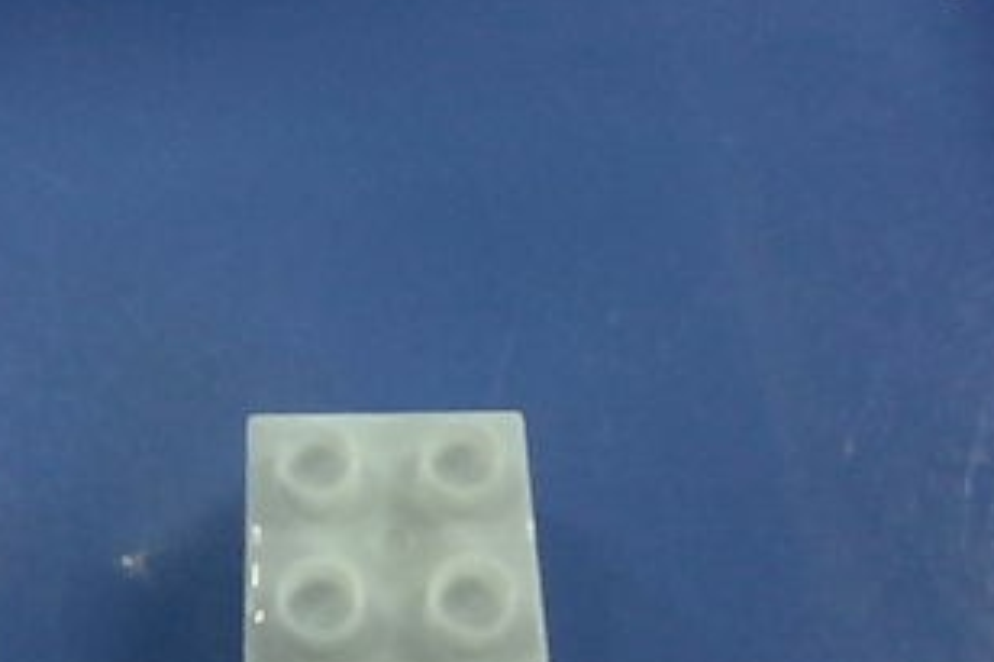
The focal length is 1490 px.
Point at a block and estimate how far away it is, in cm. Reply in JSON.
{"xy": [395, 573], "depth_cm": 15.9}
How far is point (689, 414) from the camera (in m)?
0.195
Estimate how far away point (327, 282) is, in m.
0.205
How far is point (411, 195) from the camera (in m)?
0.213
